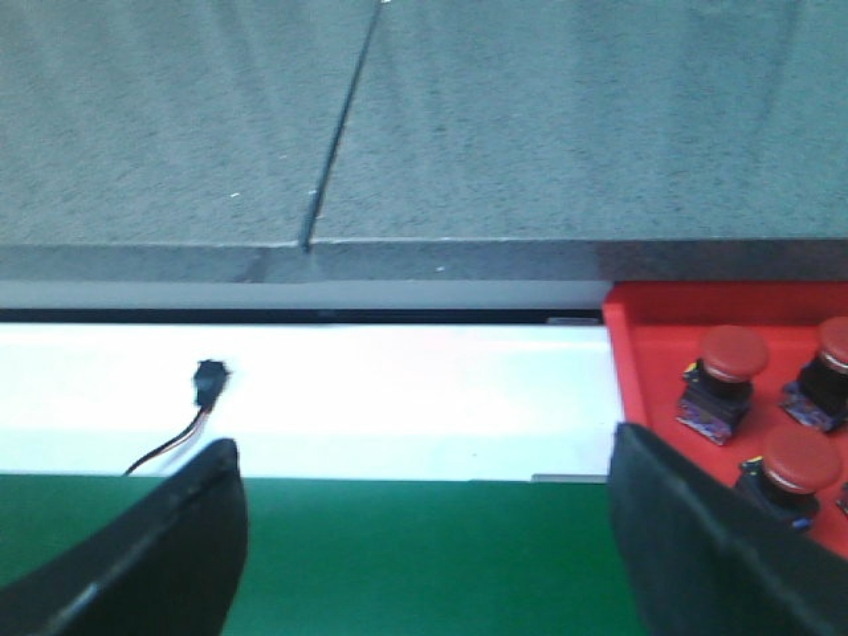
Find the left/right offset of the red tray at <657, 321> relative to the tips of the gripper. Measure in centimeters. Right 17.3 centimeters.
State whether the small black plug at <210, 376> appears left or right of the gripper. Left.
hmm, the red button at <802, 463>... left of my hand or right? Right.
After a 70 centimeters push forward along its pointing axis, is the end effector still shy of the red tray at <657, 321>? No.
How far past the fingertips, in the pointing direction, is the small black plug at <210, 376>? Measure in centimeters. 33.3 centimeters.
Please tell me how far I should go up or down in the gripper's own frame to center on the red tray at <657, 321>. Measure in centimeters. Down 11.4 centimeters.
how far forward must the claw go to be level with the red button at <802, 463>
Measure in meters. 0.182 meters.
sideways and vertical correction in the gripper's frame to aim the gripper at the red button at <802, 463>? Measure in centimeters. Right 18.6 centimeters, down 11.9 centimeters.
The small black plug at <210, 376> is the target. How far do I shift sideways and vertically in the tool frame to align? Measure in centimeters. Left 16.0 centimeters, down 14.9 centimeters.
